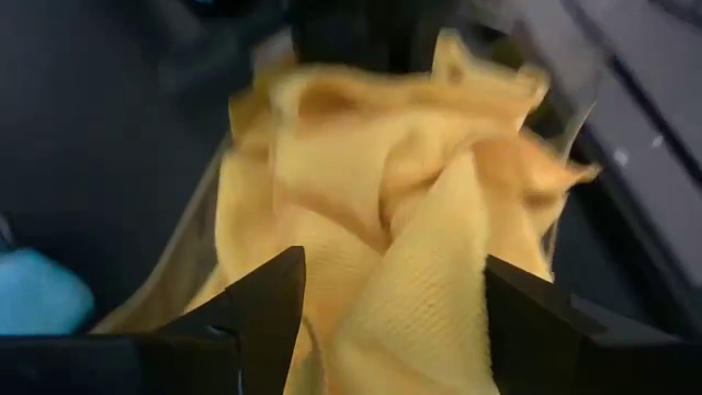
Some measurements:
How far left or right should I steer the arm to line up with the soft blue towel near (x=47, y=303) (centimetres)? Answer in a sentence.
The side offset from the fingertips to the soft blue towel near (x=47, y=303) works out to 13.5 centimetres to the left.
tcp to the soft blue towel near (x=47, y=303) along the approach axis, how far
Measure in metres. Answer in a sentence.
Along where the gripper points, the separation between its tips and the soft blue towel near (x=47, y=303) is 0.024 metres.
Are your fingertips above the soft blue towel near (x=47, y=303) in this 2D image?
Yes.
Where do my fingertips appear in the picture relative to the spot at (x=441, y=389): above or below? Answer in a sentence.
In the picture, the fingertips are above the spot at (x=441, y=389).
